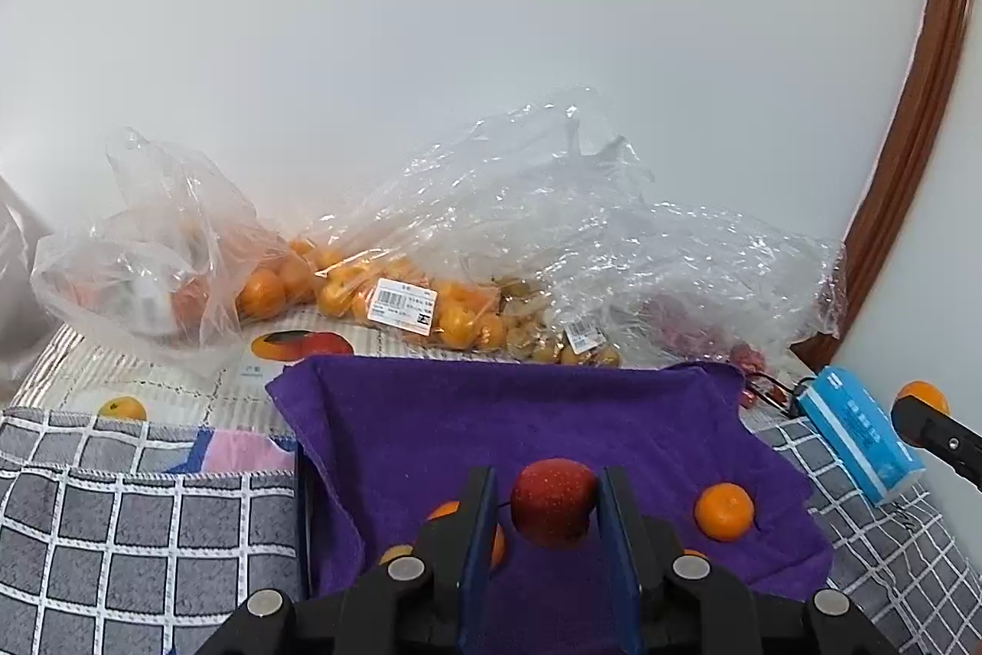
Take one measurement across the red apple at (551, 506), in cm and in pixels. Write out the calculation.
Physical size ≈ 2.3 cm
Opposite edges: (546, 547), (558, 458)
Size in the image = √((558 − 546)² + (547 − 458)²) = 90 px
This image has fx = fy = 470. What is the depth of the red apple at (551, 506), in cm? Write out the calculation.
Depth = focal length × physical size / size in the image = 470 × 2.3 / 90 = 12.0 cm
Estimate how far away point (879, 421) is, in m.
0.396
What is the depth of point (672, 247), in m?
0.393
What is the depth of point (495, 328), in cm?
40.1
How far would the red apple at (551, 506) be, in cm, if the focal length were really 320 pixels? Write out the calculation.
Depth = focal length × physical size / size in the image = 320 × 2.3 / 90 = 8.2 cm
